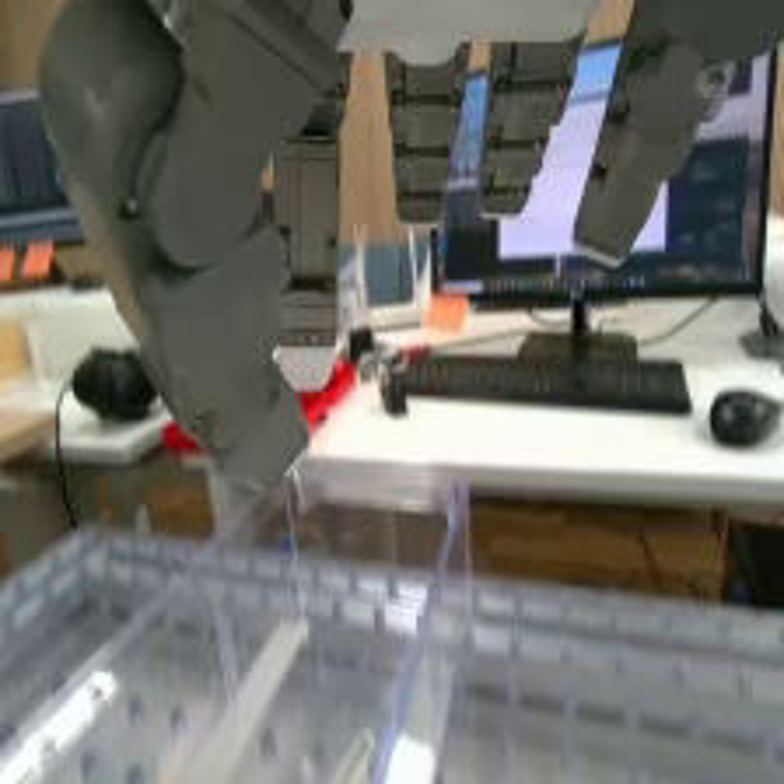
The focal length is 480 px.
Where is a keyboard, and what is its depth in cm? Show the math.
Pixel: (656, 386)
Opposite edges: (407, 369), (687, 389)
Size in pixels = sqrt((687 - 407)^2 + (389 - 369)^2) = 281 px
Actual size: about 42.4 cm
Distance from the camera = focal length * actual size / size in pixels = 480 * 42.4 / 281 = 72.4 cm
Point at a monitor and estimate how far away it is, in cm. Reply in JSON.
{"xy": [705, 236], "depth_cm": 75.5}
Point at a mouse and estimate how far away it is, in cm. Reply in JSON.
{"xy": [740, 418], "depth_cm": 53.0}
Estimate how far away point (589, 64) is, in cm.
80.6
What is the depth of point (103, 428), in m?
0.763
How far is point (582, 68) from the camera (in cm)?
81.2
